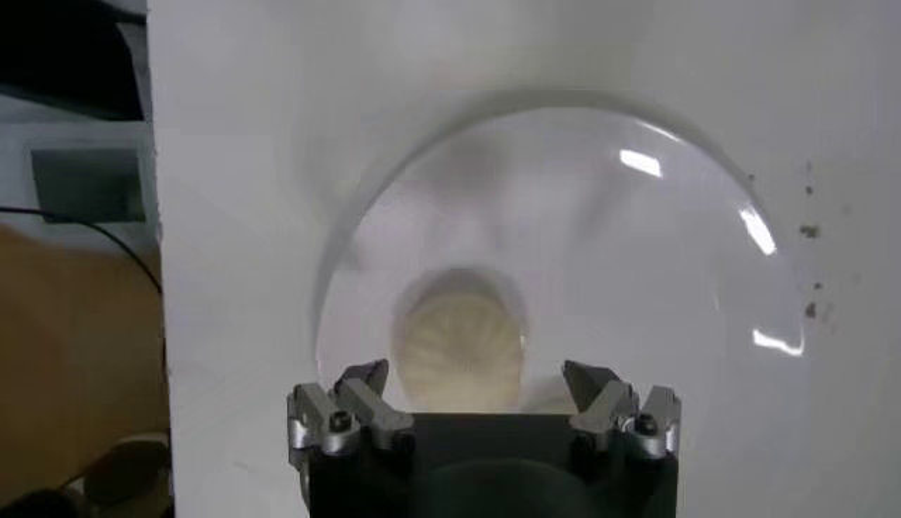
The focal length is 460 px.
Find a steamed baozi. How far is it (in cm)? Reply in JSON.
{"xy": [462, 345], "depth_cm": 28.0}
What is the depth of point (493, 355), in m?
0.285
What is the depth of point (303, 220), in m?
0.302
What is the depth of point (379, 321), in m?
0.295
